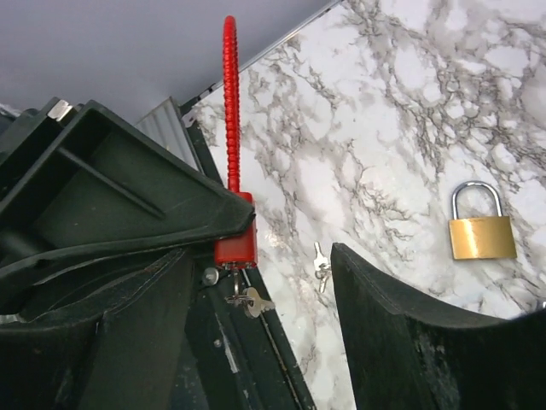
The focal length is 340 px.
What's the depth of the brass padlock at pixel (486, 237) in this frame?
39.9 centimetres
